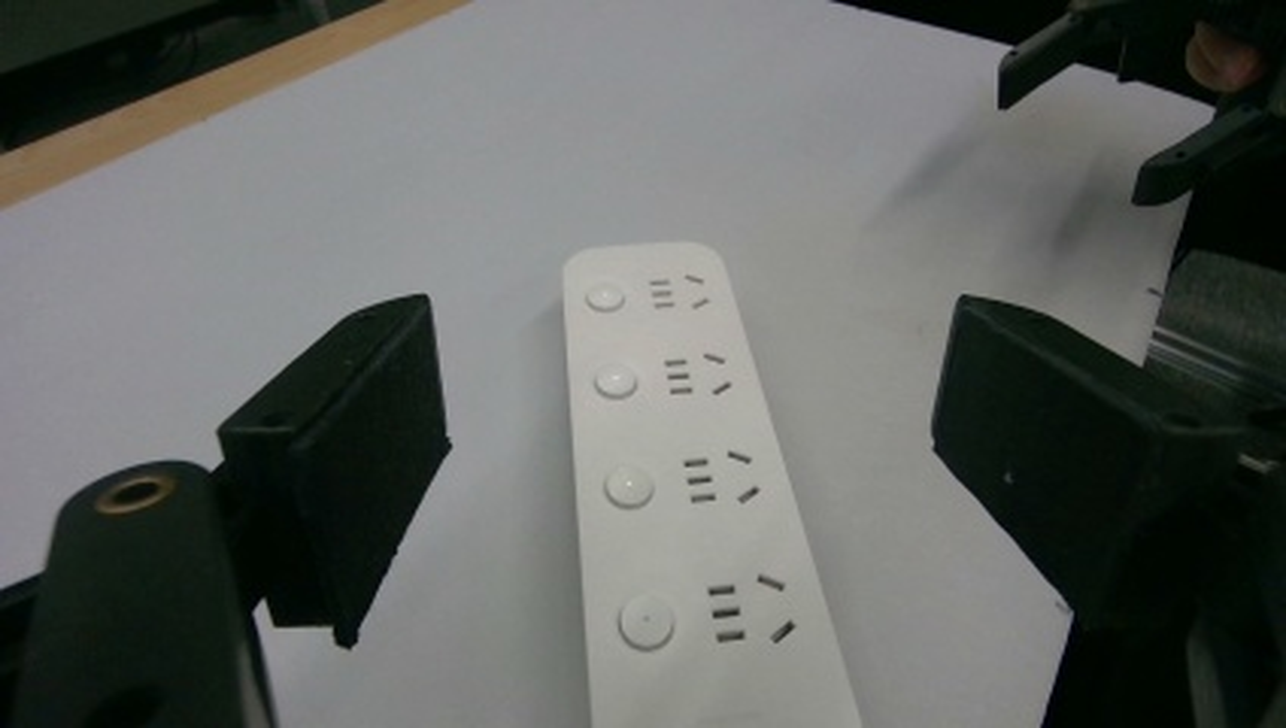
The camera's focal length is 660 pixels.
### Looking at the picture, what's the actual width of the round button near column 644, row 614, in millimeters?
14 mm.

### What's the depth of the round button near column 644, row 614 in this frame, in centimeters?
17.9 cm.

